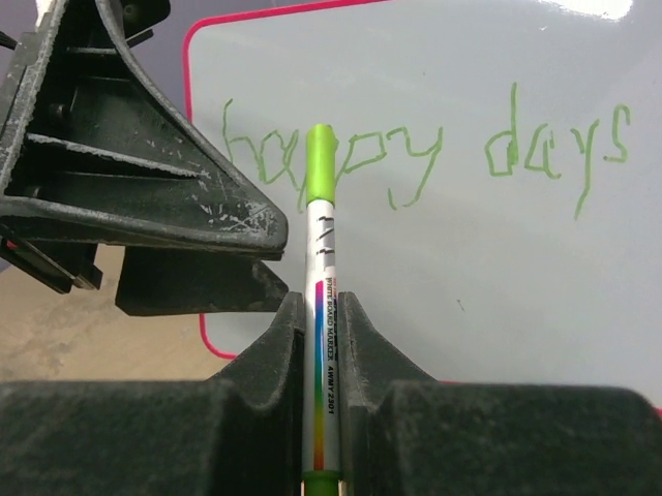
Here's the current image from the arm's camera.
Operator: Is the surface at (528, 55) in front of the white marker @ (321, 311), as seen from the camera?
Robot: Nope.
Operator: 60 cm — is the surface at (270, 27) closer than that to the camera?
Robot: Yep.
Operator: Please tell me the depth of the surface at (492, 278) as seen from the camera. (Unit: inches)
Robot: About 13.2 in from the camera.
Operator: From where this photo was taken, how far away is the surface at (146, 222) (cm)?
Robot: It's roughly 13.3 cm from the lens.
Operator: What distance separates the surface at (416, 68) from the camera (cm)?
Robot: Looks like 32.9 cm.
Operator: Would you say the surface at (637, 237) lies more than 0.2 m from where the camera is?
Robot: Yep.
